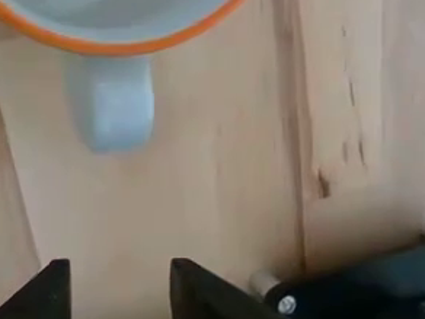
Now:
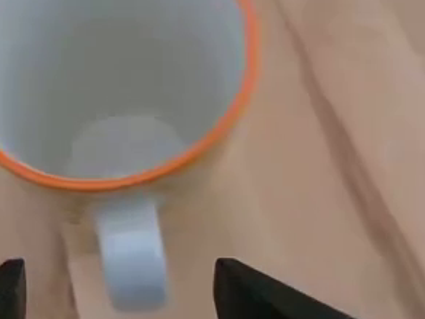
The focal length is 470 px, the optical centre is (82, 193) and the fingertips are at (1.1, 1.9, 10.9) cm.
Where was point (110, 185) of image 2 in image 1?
[111, 51]
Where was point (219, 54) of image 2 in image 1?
out of view
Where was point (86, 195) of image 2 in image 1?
[88, 54]
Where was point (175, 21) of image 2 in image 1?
out of view
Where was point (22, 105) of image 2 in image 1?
out of view
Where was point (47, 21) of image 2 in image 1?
out of view
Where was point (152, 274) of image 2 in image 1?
[137, 131]
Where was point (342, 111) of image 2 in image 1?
out of view
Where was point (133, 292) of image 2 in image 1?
[116, 147]
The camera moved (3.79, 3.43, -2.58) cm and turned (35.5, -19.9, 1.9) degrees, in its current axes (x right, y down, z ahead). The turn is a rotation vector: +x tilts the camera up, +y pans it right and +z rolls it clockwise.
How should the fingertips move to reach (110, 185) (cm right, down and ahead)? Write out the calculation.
Same point in image 1: (111, 51)
Lens distortion: small
With the camera's turn undone = (111, 51) rotated by (-35.5, 19.9, -1.9) degrees = (292, 352)
Disparity in x = 292 - 110 = 182 px
Pixels from centre = 292 - 82 = 210 px
Depth = (focal length * move right - pixels from centre * move ahead) / disparity = (470 * 3.79 - 210 * (-2.58)) / 182 = (1781.3 - (-541.8)) / 182 = 2323.1 / 182 = 12.8 cm
Right of the camera = (x - centre x) * depth / focal length = (110 - 82) * 12.8 / 470 = 0.8 cm
Down from the camera = (y - centre y) * depth / focal length = (185 - 193) * 12.8 / 470 = -0.2 cm
Offset = (right, down, depth) - fingertips = (0.8, -0.2, 12.8) - (1.1, 1.9, 10.9) = (-0.3, -2.1, 1.9) cm
If I closed now, would that point be between the fingertips? no
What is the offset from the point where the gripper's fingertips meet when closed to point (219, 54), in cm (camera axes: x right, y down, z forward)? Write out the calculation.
Same point in image 1: out of view, so can't triangulate
Depth by eye: about 14.4 cm
Right of the camera = (x - centre x) * depth / focal length = (219 - 82) * 14.4 / 470 = 4.2 cm
Down from the camera = (y - centre y) * depth / focal length = (54 - 193) * 14.4 / 470 = -4.3 cm
Offset = (right, down, depth) - fingertips = (4.2, -4.3, 14.4) - (1.1, 1.9, 10.9) = (3.1, -6.2, 3.5) cm
If I closed now, would that point be between the fingertips? no
